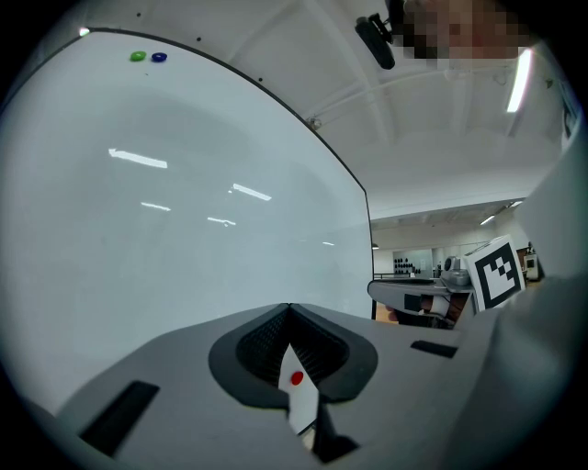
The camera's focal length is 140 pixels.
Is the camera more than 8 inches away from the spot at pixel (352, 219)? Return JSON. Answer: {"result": true}
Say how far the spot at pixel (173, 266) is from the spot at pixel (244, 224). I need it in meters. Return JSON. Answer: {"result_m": 0.097}
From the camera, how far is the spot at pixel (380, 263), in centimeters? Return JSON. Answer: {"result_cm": 530.8}
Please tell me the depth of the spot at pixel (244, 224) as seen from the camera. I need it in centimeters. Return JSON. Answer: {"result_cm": 17.5}
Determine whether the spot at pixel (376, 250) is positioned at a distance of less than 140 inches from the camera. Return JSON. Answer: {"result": false}
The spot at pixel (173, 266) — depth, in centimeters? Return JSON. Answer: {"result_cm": 10.9}
